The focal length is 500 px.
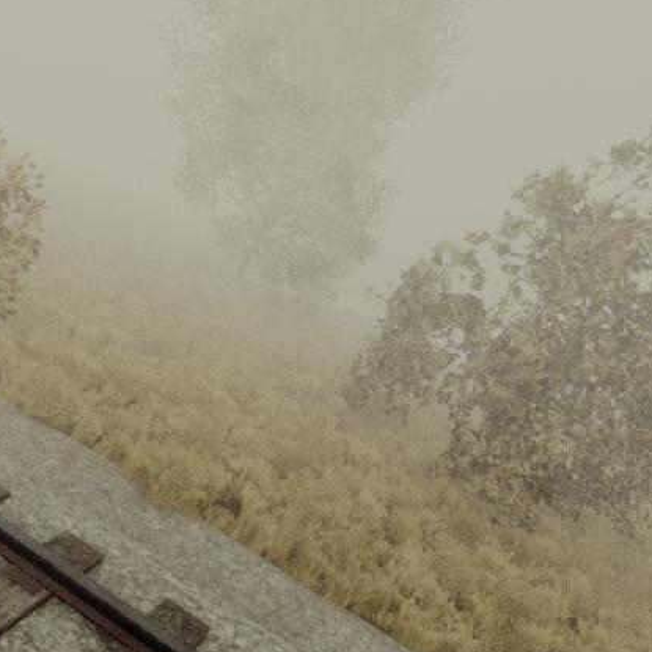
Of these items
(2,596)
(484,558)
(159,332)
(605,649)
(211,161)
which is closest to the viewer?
(2,596)

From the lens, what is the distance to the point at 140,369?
8.35 metres

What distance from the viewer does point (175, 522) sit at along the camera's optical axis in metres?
4.85

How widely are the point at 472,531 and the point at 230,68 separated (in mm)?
14438

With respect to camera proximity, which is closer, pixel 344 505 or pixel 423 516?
pixel 344 505

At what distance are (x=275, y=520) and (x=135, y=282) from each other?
10614 millimetres

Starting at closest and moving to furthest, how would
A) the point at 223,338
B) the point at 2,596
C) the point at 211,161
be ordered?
the point at 2,596 < the point at 223,338 < the point at 211,161

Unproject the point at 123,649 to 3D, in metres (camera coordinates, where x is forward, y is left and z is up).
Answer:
(3.02, 1.36, -2.17)

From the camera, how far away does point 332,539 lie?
586cm

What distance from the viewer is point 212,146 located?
74.9ft

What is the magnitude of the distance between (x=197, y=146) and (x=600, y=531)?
1979 cm

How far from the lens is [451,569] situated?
6.43 m

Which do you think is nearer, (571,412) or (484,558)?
(484,558)

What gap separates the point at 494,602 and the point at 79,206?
25685 millimetres

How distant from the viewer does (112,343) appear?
9.88m

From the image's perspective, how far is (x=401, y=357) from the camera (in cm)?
1142

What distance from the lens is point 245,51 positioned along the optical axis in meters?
16.8

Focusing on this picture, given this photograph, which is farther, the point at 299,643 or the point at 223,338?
the point at 223,338

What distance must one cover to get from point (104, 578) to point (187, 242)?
88.7 ft

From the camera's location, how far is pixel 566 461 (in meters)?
9.45

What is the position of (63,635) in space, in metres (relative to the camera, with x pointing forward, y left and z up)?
(2.99, 1.76, -2.07)

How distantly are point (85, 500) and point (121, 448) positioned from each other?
1923 millimetres
